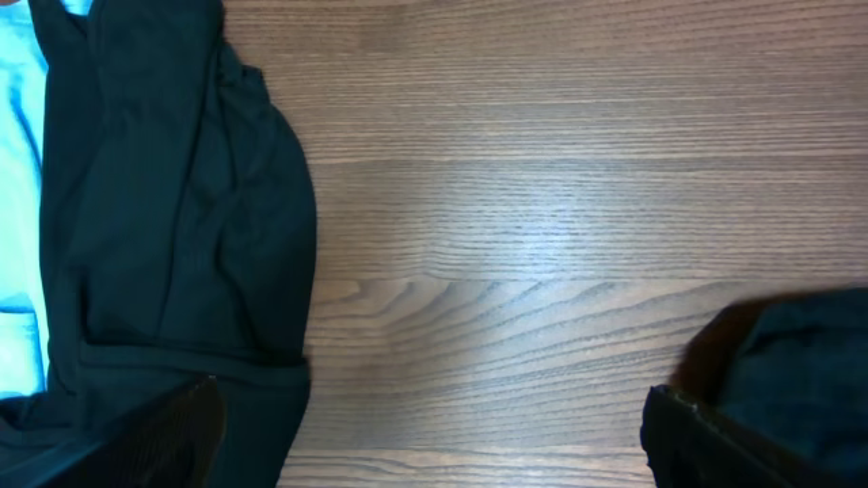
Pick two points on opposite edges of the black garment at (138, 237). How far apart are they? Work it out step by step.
Physical size ~ 18.8 cm
Endpoints: (40, 230), (313, 250)
Size in pixels = sqrt((313 - 40)**2 + (250 - 230)**2) = 274 px
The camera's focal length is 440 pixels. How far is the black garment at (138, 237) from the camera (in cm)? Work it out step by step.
Distance from the camera = focal length * physical size / size in pixels = 440 * 18.8 / 274 = 30.2 cm
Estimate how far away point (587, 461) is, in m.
0.318
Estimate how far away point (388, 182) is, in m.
0.328
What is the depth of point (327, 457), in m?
0.319
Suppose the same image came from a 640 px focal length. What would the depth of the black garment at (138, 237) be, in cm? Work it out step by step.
Distance from the camera = focal length * physical size / size in pixels = 640 * 18.8 / 274 = 43.9 cm
